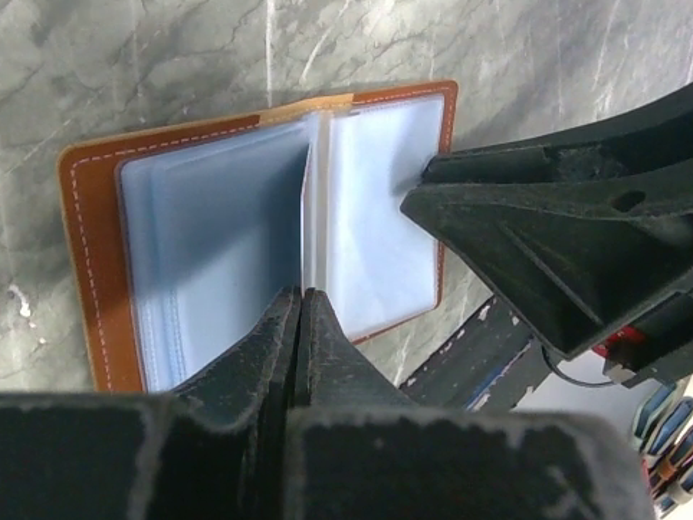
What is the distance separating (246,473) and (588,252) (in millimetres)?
159

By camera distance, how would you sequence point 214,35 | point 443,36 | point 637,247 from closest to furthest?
point 214,35, point 637,247, point 443,36

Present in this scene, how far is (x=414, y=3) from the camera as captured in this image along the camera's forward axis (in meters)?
0.196

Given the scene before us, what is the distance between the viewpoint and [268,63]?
16.5 centimetres

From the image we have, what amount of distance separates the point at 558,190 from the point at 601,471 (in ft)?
0.506

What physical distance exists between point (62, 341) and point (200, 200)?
0.055 meters

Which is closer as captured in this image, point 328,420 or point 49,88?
point 328,420

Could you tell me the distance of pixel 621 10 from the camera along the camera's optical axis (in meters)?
0.297

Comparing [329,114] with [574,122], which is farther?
[574,122]

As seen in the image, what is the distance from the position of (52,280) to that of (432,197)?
12.4cm

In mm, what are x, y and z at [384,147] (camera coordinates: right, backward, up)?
(14, -207, 42)

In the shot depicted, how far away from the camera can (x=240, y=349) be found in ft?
0.327

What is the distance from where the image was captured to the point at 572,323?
7.77 inches

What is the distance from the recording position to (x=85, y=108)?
135 mm

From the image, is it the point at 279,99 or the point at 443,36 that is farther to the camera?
the point at 443,36

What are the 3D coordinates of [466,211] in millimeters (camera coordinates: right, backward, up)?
(41, -196, 17)

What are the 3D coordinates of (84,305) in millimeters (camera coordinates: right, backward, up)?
(-73, -153, -12)

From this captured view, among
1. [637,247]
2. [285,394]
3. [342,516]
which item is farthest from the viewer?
[637,247]

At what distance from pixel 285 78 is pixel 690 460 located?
0.697 m

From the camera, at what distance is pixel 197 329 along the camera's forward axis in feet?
0.585

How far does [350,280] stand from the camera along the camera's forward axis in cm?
21.8

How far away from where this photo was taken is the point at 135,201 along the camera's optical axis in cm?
15.0

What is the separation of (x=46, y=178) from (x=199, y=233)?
0.045 m
